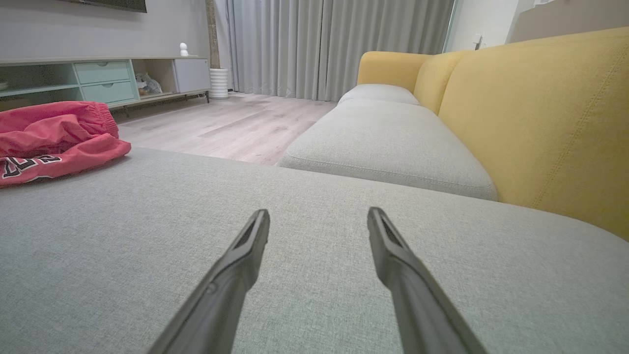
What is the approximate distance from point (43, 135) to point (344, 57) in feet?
11.63

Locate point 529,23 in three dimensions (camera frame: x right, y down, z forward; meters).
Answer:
(1.094, -0.879, 1.160)

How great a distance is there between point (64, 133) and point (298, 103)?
10.158ft

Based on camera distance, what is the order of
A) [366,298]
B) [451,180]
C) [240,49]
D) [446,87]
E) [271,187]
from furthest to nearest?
[240,49] → [446,87] → [451,180] → [271,187] → [366,298]

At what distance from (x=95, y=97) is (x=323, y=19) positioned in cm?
275.2

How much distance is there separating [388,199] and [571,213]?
0.42m

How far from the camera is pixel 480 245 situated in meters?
0.28

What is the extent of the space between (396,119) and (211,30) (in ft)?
10.04

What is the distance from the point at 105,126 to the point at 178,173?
169 mm

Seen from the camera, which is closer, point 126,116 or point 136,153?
point 136,153

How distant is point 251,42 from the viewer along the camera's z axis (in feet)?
11.38

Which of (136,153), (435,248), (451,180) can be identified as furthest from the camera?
(451,180)

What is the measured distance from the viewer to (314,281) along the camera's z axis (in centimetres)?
21.6

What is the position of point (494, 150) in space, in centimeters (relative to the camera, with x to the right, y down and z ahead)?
(49.9, -12.8, 66.1)

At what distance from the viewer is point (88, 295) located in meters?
0.20

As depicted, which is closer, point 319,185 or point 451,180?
point 319,185

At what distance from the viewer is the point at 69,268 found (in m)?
0.22

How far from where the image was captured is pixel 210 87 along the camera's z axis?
2.84m

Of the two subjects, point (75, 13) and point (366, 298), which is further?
point (75, 13)

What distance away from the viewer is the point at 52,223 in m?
0.27

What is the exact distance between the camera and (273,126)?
215.1 cm

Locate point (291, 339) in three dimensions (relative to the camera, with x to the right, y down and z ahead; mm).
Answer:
(-17, 103, 174)

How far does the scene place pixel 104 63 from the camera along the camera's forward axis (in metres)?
1.72
